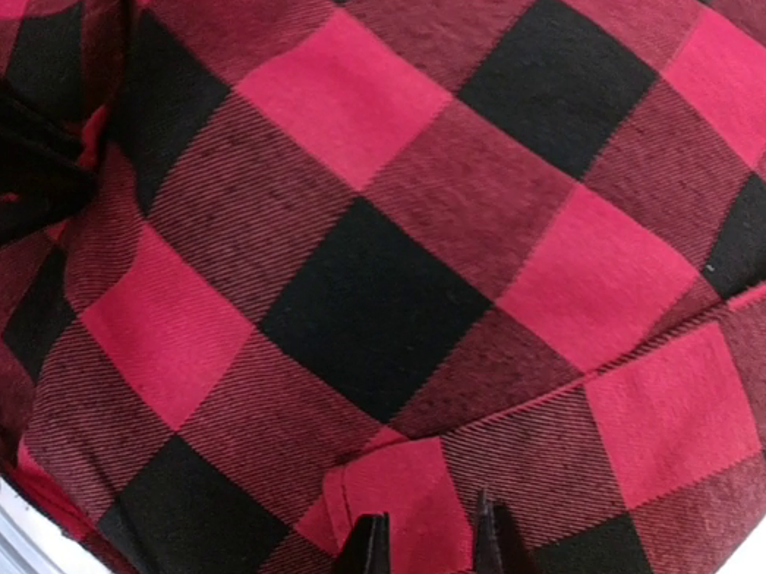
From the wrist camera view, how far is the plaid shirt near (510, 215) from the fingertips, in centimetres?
~7.6 cm.
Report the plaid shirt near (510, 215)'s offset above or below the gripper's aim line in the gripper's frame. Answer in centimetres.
Up 4.9 cm.
